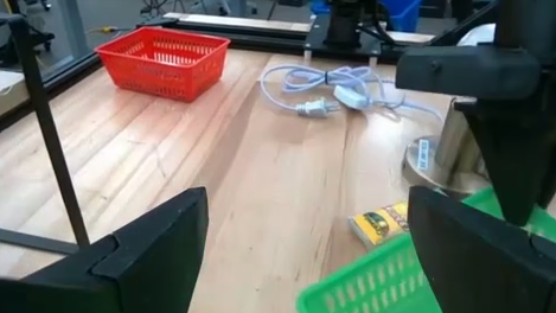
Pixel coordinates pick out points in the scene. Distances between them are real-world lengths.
Input: How long would a straight line from the spot at pixel (259, 121) to the spot at pixel (499, 301) be?
Output: 414 millimeters
Input: Quick one: depth of the spot at pixel (289, 161)?
Output: 408 millimeters
Input: The spot at pixel (289, 161) from the spot at pixel (93, 45), distance?
Output: 2939 millimeters
Input: How far does the camera sit from the spot at pixel (411, 69)?
Output: 180 millimeters
